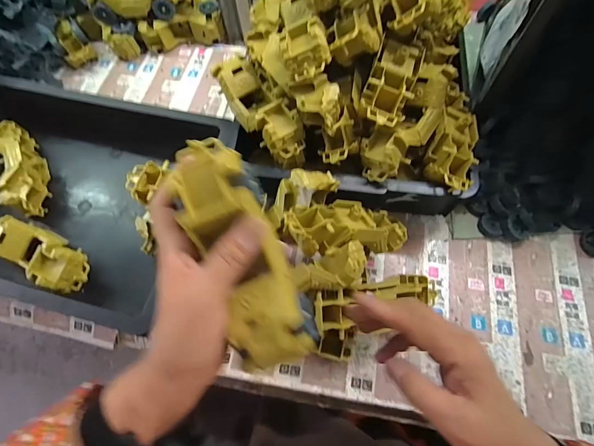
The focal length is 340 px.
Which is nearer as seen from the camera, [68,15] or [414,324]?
[414,324]

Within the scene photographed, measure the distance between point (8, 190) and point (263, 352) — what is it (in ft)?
1.66

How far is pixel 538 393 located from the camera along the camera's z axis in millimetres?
429

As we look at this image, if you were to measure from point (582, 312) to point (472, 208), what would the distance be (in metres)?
0.20

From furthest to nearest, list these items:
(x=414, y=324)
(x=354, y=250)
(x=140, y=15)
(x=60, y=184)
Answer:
(x=140, y=15)
(x=60, y=184)
(x=354, y=250)
(x=414, y=324)

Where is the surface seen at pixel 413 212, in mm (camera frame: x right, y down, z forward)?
(189, -16, 542)

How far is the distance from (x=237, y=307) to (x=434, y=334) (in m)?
0.15

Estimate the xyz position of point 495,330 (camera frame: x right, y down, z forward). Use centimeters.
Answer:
(27.2, 14.8, 46.1)

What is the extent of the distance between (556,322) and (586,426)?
124mm

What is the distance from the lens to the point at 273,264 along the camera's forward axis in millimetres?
251

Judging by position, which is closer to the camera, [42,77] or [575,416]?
[575,416]

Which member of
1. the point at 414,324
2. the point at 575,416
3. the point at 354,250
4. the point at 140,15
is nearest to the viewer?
the point at 414,324

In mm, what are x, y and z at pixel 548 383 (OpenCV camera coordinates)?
(324, 207, 432)

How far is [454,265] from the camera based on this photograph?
49.8cm

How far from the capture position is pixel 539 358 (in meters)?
0.44

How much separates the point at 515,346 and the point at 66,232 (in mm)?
677

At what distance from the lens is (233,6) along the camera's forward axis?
0.62m

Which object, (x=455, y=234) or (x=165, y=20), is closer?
(x=455, y=234)

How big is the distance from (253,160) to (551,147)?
1.492ft

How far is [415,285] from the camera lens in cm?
43.2

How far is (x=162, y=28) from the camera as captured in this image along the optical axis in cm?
64.5

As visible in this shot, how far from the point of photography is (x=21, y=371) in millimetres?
1114

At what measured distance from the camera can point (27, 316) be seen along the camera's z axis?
48.9cm
